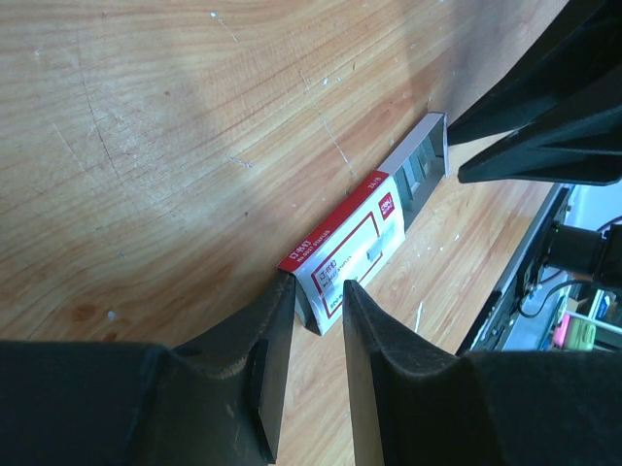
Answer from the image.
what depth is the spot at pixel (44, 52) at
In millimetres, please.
77 millimetres

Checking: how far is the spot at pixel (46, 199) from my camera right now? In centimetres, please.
8 centimetres

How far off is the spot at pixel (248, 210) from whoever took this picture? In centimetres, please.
13 centimetres

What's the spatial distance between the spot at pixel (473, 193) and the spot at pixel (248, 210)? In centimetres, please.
22 centimetres

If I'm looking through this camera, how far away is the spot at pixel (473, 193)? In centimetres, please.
29 centimetres

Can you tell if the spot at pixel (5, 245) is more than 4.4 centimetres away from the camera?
Yep

